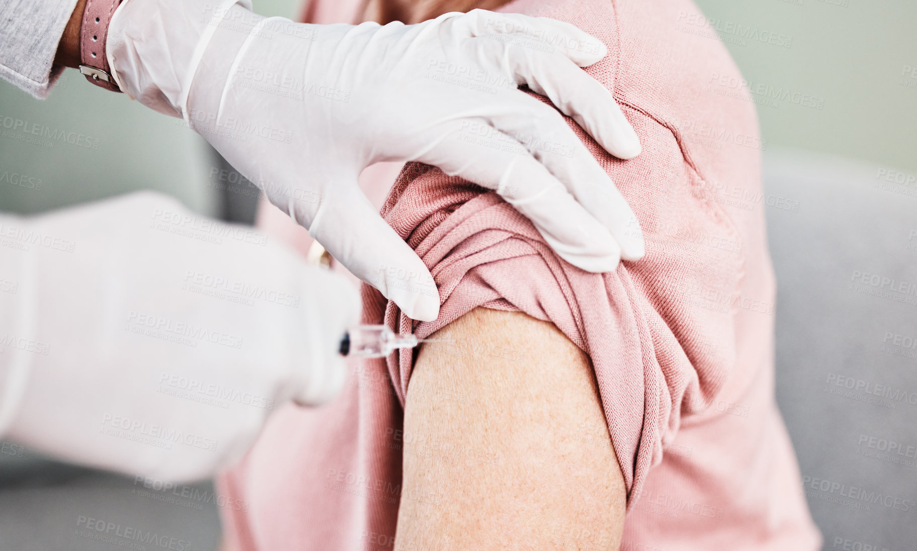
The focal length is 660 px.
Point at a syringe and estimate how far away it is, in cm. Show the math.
Pixel: (378, 341)
Edges: (340, 343), (451, 339)
Span in the image = √((451 - 340)² + (343 - 339)²) = 111 px
Actual span ≈ 5.0 cm
Distance = focal length × actual span / span in the image = 660 × 5.0 / 111 = 29.7 cm
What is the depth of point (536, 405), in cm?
27.5
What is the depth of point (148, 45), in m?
0.33
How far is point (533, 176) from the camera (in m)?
0.29
